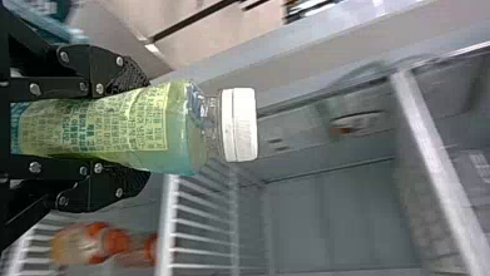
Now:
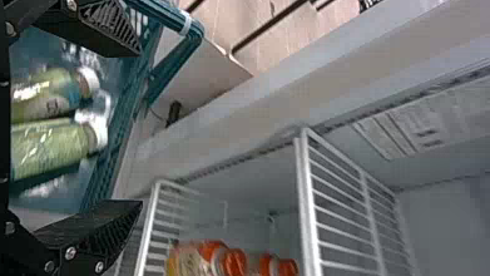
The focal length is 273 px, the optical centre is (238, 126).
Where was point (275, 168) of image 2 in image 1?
hidden
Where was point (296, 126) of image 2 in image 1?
hidden
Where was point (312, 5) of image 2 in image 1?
[240, 5]
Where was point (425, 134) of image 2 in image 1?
[274, 142]
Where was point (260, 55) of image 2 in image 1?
[181, 49]
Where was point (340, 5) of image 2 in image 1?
[266, 9]
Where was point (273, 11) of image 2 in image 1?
[200, 5]
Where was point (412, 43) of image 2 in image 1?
[249, 81]
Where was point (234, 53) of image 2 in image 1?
[156, 41]
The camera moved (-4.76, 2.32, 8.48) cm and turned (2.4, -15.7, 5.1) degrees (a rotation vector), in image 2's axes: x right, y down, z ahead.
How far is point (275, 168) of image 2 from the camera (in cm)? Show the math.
In image 1: hidden, so can't triangulate
Depth by eye ≈ 43.1 cm
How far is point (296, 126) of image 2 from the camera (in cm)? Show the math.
In image 1: hidden, so can't triangulate
Depth by eye ≈ 32.6 cm
